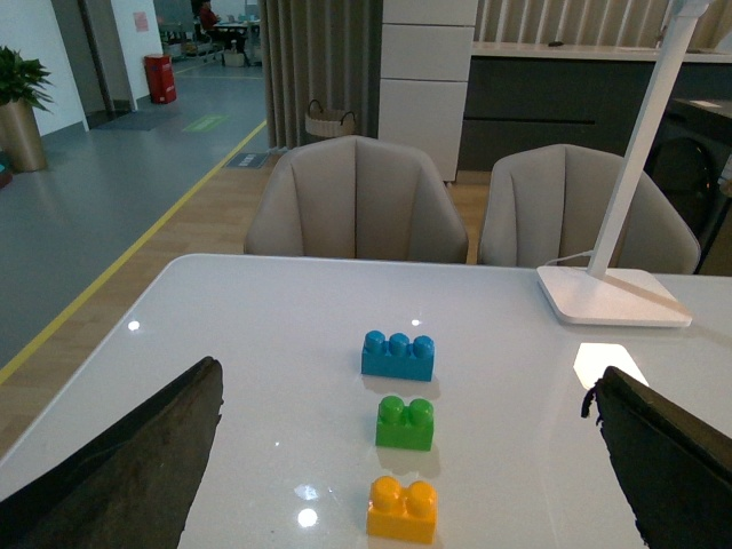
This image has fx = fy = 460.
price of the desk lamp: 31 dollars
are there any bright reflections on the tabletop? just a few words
yes, several bright spots

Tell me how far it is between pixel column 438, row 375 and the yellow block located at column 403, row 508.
Around 9.4 inches.

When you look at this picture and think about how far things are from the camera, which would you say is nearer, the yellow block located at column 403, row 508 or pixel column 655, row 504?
Pixel column 655, row 504.

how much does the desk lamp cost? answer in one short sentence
the desk lamp costs 31 dollars.

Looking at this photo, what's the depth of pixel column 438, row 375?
Around 24.5 inches.

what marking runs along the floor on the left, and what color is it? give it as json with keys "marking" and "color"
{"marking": "line", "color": "yellow"}

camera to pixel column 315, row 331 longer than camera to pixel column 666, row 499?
Yes.

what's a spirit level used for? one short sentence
a spirit level is used to check whether a surface is perfectly horizontal or vertical.

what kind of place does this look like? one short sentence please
it looks like an indoor office or lounge area with a white table and padded chairs.

